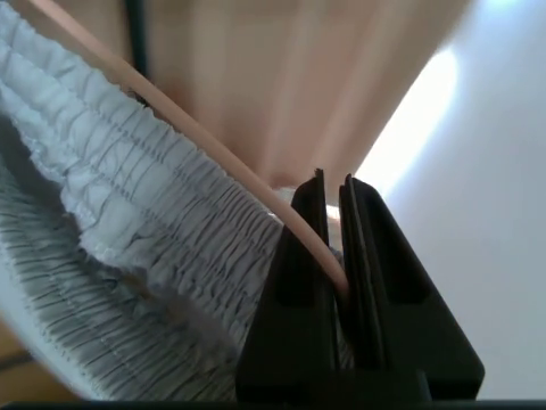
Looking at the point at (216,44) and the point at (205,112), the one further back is the point at (205,112).
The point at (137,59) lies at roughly 64.2 cm from the camera.
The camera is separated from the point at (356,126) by 106.9 cm.
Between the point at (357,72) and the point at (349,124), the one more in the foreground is the point at (357,72).
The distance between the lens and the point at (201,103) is 79.3 cm.
